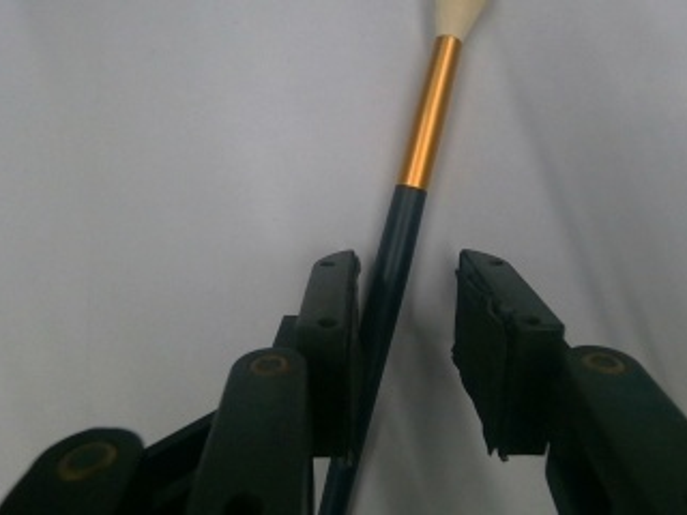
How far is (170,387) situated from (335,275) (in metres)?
0.059

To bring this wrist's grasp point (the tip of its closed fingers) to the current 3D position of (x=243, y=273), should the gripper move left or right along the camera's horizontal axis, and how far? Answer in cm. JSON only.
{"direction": "left", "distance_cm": 3.9}

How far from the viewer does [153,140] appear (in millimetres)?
118

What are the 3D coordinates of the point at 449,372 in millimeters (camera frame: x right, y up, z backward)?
(25, -27, -110)

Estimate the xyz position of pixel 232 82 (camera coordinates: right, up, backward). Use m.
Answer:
(-0.027, 0.043, -0.116)

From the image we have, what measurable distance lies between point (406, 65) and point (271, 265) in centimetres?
5.8

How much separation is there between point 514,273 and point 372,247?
0.039m

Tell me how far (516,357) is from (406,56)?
79 millimetres

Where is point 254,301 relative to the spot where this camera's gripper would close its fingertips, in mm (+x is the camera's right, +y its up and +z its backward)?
(-36, -4, -3)

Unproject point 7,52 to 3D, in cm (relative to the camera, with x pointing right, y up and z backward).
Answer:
(-8.5, 5.2, -12.3)

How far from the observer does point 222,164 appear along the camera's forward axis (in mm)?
116

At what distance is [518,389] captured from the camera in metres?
0.066

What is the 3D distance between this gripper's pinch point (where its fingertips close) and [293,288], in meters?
0.027

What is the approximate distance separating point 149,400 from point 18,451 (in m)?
0.037

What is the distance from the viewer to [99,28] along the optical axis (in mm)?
120

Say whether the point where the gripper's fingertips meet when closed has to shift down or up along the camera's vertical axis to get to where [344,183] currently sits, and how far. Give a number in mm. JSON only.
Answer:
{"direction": "up", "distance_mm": 24}

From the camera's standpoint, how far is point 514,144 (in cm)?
10.9

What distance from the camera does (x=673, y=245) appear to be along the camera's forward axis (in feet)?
0.344

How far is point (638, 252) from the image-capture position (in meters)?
0.106

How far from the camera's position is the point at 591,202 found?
10.7 centimetres

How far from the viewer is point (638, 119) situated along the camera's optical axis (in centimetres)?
10.6

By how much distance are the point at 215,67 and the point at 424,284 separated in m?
0.074
